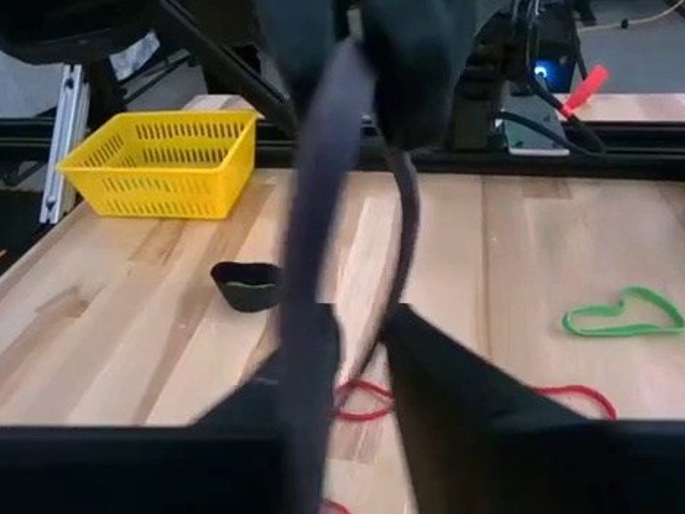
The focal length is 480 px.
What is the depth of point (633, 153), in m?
0.396
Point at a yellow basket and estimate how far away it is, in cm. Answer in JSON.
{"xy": [128, 174], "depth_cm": 38.7}
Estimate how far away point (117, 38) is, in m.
0.116
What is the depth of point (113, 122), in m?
0.458
